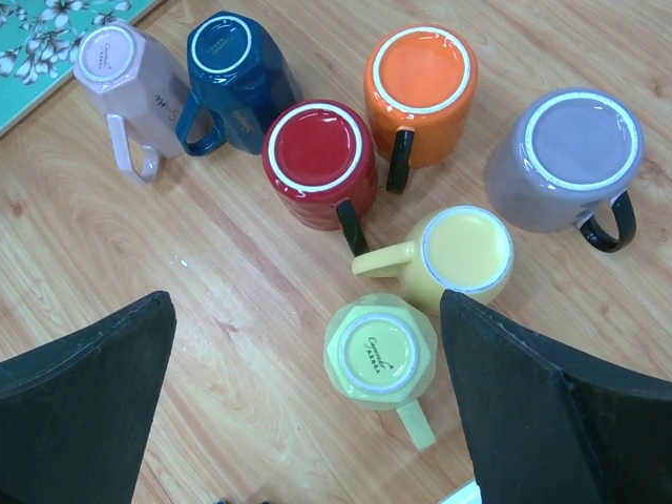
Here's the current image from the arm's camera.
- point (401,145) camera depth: 33.8cm
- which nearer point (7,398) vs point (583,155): point (7,398)
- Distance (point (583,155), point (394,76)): 14.1cm
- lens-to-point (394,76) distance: 33.4cm
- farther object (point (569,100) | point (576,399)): point (569,100)
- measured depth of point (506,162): 33.7cm
